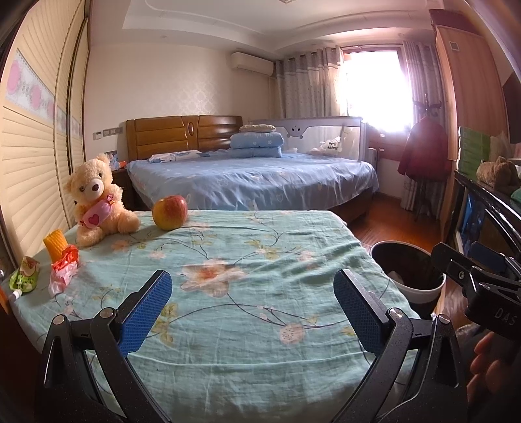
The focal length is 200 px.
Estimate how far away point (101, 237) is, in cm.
40.4
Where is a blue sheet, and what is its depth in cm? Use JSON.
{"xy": [218, 181], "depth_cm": 71.0}
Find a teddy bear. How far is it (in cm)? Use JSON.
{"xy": [102, 215], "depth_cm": 37.8}
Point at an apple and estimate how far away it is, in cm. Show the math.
Position in the image: (171, 210)
Edge pixels: (165, 197), (175, 229)
Span in pixels = √((175 - 165)² + (229 - 197)²) = 34 px
Real span ≈ 7.9 cm
Depth = focal length × real span / span in pixels = 200 × 7.9 / 34 = 46.5 cm
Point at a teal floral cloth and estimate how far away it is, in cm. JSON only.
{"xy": [252, 338], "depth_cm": 19.3}
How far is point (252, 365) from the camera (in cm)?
15.9
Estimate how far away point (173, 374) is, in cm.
14.3
